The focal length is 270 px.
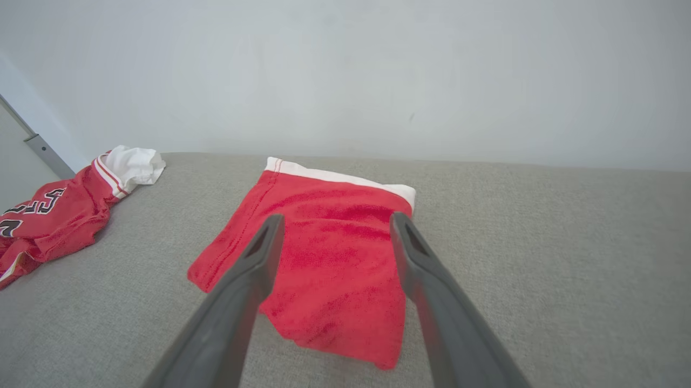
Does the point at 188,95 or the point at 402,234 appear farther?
the point at 188,95

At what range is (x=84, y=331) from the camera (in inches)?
8.99

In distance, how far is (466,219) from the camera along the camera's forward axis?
250 mm

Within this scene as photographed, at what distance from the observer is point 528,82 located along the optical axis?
14.78 inches

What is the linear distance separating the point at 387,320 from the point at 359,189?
11.3cm

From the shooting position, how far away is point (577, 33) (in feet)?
1.059

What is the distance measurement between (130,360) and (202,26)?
549 millimetres

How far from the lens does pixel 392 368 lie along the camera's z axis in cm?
15.4

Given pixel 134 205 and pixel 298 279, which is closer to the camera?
pixel 298 279

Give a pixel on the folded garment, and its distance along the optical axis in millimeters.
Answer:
[329, 258], 194 millimeters

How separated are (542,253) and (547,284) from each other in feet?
0.098

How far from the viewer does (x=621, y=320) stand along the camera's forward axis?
165mm

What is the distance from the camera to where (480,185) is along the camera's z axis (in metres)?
0.290

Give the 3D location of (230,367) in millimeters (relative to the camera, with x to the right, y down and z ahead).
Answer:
(-27, 37, 61)

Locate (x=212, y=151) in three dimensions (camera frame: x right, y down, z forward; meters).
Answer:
(-0.343, -0.158, 0.674)

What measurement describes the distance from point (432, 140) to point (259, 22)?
1.190ft

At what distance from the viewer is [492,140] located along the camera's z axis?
17.48 inches

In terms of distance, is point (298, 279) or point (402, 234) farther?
point (298, 279)
